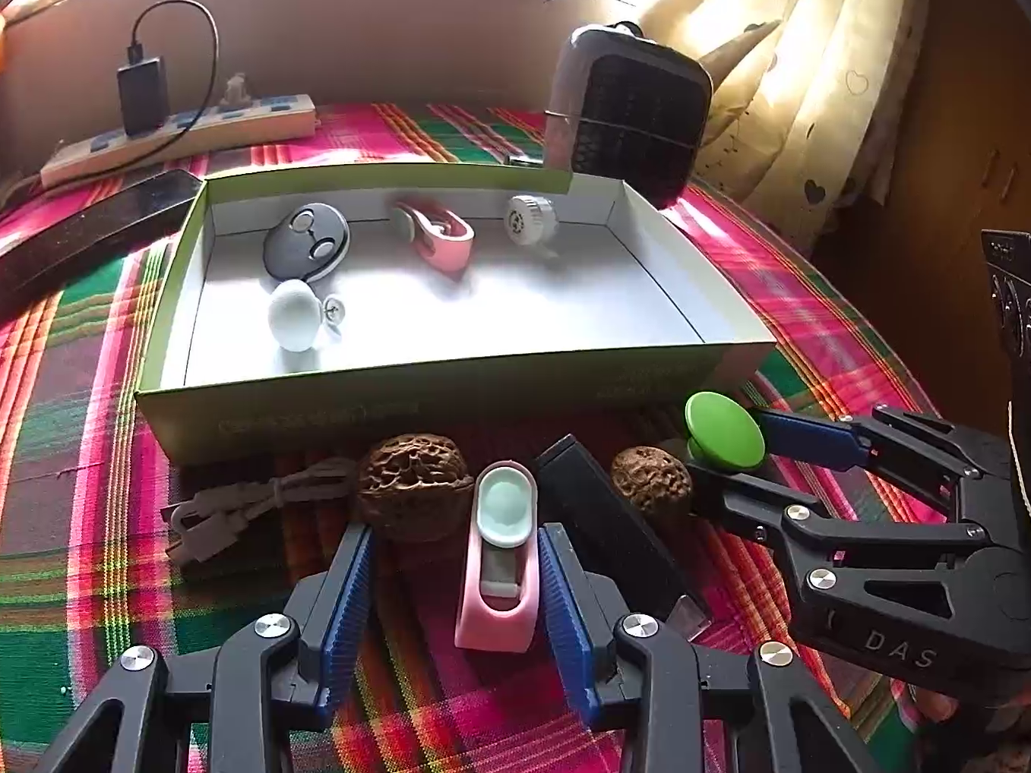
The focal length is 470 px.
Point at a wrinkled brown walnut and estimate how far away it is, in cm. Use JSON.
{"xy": [412, 486], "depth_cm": 11.5}
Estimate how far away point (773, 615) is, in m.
0.126
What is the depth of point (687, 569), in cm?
13.6
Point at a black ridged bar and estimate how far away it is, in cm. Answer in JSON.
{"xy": [605, 523], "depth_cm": 11.3}
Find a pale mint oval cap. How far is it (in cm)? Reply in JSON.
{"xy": [504, 506], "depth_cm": 11.6}
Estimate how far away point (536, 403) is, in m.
0.154
